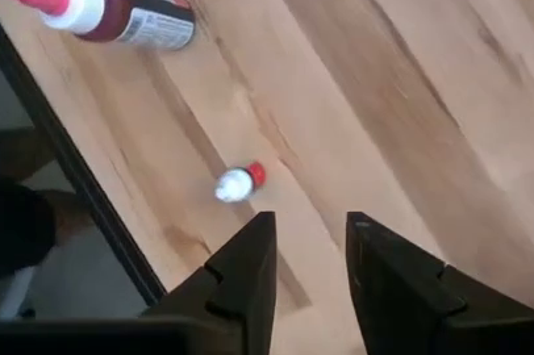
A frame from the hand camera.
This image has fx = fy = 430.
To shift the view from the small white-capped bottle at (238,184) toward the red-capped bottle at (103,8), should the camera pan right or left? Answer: left
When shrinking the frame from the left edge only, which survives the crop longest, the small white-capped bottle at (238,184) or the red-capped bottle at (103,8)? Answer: the small white-capped bottle
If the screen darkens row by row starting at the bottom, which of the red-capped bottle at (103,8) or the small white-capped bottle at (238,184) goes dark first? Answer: the small white-capped bottle
